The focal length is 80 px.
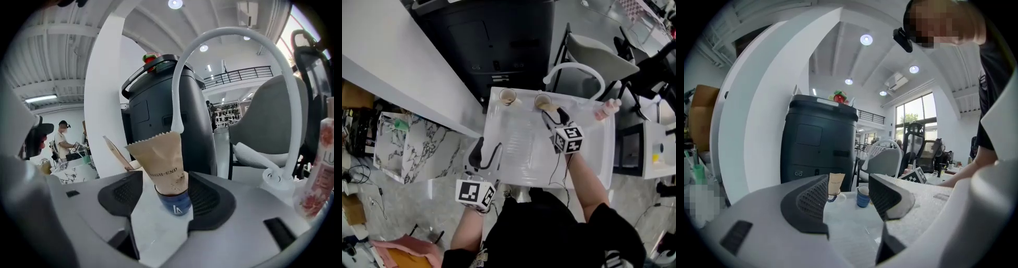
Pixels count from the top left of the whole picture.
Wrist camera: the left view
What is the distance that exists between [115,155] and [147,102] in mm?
336

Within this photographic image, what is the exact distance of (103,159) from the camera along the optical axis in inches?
15.24

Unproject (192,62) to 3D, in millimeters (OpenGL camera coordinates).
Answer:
(1788, 4863, -4188)

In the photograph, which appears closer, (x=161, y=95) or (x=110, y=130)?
(x=161, y=95)

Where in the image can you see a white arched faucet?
[235,31]

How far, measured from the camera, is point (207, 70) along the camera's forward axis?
4.255 meters

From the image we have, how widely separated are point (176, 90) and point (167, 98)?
22.5 cm

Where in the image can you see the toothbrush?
(162, 160)

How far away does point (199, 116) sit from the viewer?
352 millimetres

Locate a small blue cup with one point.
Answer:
(176, 204)

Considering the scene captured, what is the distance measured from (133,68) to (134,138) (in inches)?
71.36

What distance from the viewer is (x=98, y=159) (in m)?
0.365

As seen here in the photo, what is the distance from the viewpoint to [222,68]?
11.890 ft

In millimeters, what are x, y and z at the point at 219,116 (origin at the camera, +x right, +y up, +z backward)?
(3711, 1098, -4783)

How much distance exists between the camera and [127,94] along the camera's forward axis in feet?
1.764

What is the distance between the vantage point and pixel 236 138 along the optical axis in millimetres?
329

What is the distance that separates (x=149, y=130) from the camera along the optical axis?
0.456 metres

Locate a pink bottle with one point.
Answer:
(315,172)

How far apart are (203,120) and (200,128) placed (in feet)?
0.180

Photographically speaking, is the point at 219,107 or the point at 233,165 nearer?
the point at 233,165

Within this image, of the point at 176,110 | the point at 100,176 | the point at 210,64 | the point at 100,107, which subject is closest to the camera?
the point at 176,110
